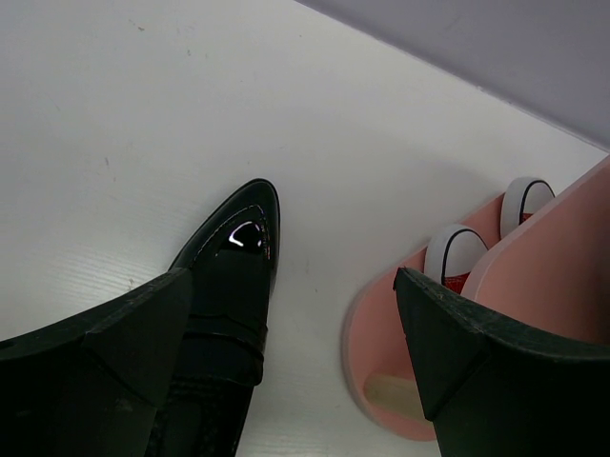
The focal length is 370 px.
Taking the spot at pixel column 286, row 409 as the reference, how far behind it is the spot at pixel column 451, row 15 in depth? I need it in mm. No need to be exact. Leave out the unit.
105
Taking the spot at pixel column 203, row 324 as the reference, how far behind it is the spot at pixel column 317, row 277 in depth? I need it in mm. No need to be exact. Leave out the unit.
118
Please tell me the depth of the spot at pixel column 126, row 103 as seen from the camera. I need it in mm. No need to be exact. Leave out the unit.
372
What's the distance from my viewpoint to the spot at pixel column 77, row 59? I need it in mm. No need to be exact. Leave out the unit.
365
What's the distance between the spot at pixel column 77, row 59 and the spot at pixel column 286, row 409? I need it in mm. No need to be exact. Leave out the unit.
401
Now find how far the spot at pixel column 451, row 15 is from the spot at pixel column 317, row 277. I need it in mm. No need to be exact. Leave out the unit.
368
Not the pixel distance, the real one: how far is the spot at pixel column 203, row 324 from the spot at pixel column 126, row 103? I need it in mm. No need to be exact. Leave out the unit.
242
